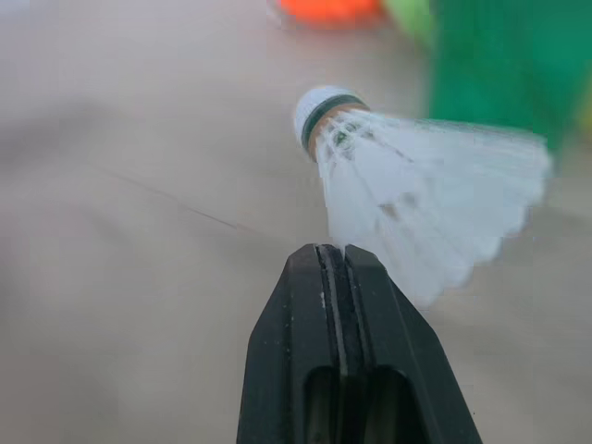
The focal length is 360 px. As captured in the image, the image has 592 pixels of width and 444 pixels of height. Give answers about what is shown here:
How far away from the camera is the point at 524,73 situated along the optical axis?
0.13 m

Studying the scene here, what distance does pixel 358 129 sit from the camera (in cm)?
12.9

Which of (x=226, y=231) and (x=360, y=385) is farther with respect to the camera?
(x=226, y=231)

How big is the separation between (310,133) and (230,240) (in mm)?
74

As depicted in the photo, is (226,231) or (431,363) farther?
(226,231)

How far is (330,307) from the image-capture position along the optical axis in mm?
66

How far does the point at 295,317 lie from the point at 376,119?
9.4 centimetres

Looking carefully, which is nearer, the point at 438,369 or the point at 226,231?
the point at 438,369

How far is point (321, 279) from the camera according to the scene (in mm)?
72

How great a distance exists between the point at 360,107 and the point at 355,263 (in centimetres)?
8.3

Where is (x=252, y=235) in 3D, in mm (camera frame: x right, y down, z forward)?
(-22, 6, 181)

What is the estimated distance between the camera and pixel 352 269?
0.07 m

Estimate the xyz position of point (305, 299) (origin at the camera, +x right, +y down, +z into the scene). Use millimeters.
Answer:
(1, 14, 67)

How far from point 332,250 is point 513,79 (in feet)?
0.35

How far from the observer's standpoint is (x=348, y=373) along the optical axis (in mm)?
57

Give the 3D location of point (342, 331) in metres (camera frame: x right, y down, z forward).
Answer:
(0.008, 0.019, 0.062)

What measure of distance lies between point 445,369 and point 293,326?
2.6 centimetres

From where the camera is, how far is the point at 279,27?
0.32 meters

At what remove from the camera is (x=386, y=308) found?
0.213 ft

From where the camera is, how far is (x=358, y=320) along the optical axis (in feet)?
0.21

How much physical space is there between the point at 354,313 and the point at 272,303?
0.053 feet
